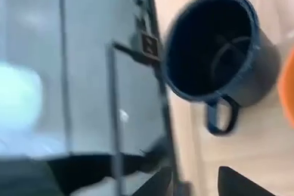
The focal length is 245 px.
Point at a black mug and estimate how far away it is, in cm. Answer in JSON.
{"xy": [219, 52], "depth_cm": 29.2}
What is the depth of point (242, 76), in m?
0.200
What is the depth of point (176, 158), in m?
0.396
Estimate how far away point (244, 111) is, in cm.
28.6
